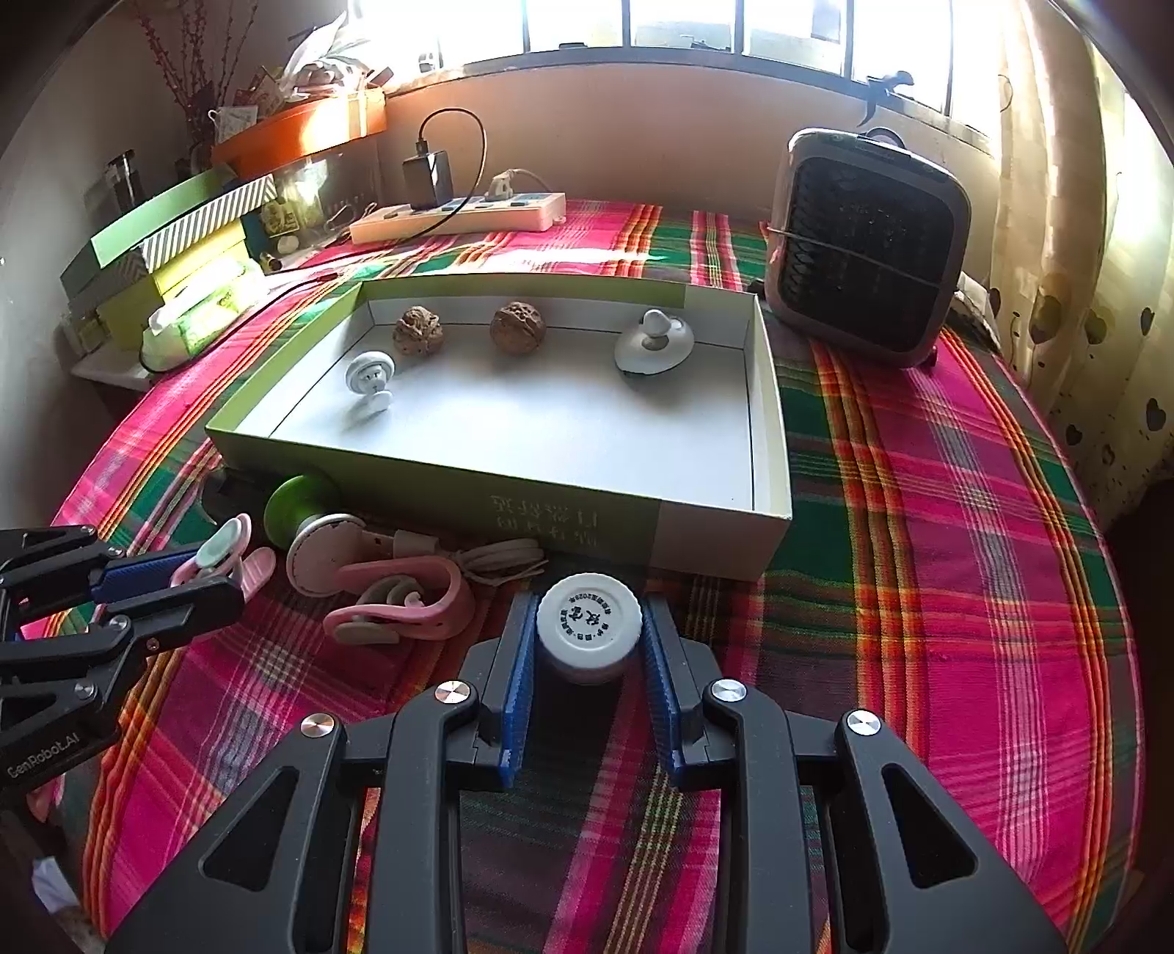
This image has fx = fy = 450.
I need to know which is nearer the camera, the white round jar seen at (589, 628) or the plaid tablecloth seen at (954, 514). white round jar
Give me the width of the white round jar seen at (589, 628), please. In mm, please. 26
